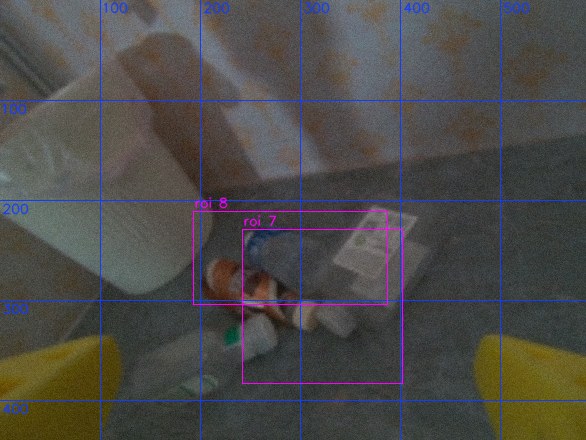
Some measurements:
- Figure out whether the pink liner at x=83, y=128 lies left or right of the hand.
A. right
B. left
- B. left
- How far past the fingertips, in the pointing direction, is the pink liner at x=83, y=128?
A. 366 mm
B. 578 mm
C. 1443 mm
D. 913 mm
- A. 366 mm
